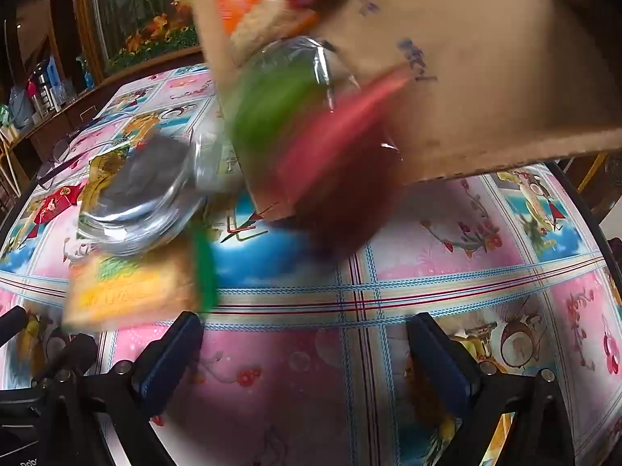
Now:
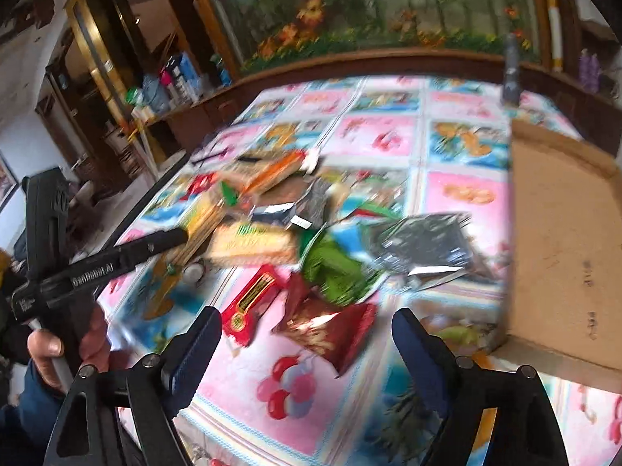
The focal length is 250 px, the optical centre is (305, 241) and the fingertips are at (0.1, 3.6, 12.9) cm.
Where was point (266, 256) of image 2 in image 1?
[147, 311]
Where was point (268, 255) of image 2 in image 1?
[151, 309]
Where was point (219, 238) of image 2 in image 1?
[76, 288]
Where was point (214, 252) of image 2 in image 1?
[73, 313]
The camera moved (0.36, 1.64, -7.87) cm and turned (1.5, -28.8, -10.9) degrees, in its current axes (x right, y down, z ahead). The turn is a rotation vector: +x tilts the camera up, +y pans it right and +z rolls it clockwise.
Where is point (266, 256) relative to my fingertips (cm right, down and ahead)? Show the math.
Same point in image 1: (147, 311)
Lens distortion: too large to triangulate
Depth by eye ~ 19.9 cm
Right of the camera = (x - centre x) * depth / focal length = (266 - 305) * 19.9 / 250 = -3.1 cm
Down from the camera = (y - centre y) * depth / focal length = (256 - 241) * 19.9 / 250 = 1.2 cm
From the fingertips = (right, down, depth) - fingertips = (-3.1, 1.2, 19.9) - (0.1, 3.6, 12.9) = (-3.2, -2.4, 7.0) cm
If I closed now, would that point be between the fingertips? no
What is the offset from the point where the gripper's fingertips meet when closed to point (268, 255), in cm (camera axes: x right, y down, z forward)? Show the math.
Same point in image 1: (151, 309)
Lens distortion: too large to triangulate
Depth by eye ~ 19.9 cm
Right of the camera = (x - centre x) * depth / focal length = (268 - 305) * 19.9 / 250 = -2.9 cm
Down from the camera = (y - centre y) * depth / focal length = (255 - 241) * 19.9 / 250 = 1.1 cm
From the fingertips = (right, down, depth) - fingertips = (-2.9, 1.1, 19.9) - (0.1, 3.6, 12.9) = (-3.0, -2.5, 7.0) cm
If I closed now, would that point be between the fingertips? no
